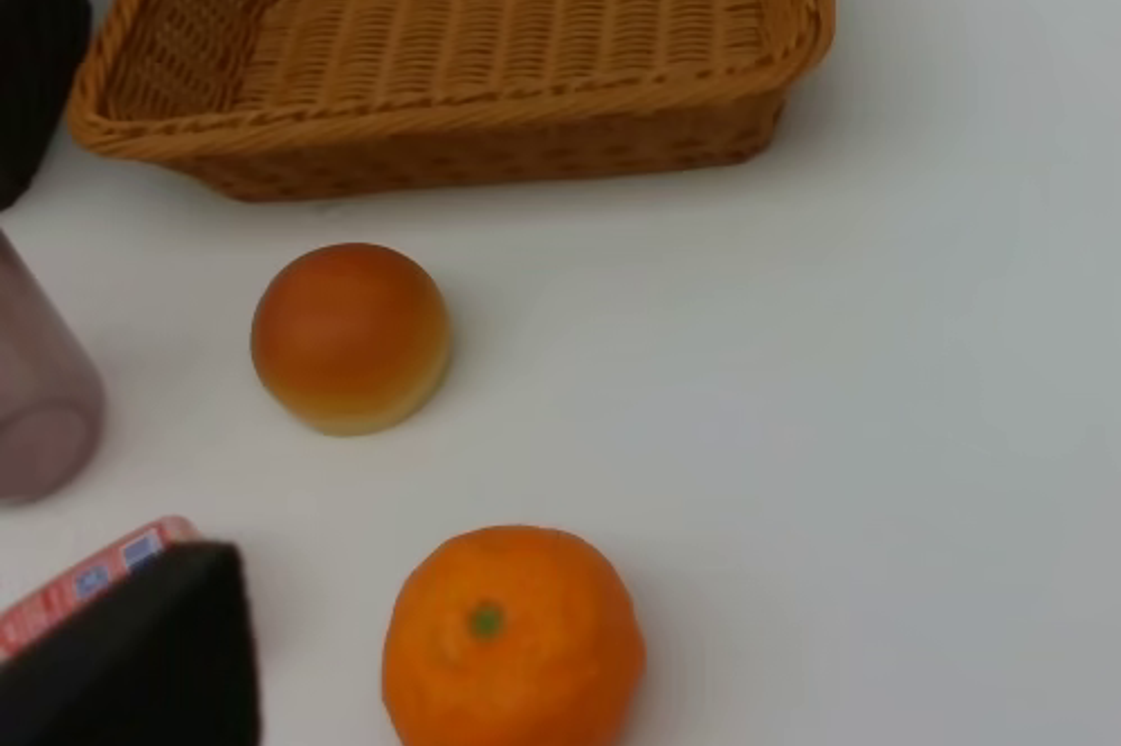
What is the distance between the camera and the peach-like fruit at (351, 335), in mm? No need to be exact.
Approximately 449 millimetres.
How much jaw opening does the peach-like fruit at (351, 335) require, in mm? No need to be exact.
Approximately 66 millimetres.
what depth is the mauve cup at (34, 387) at
Give it in mm. No need to be exact.
Approximately 453 millimetres.
Give me the range from the camera to the orange at (511, 652). Give it in mm. No need to be exact.
Approximately 357 millimetres.
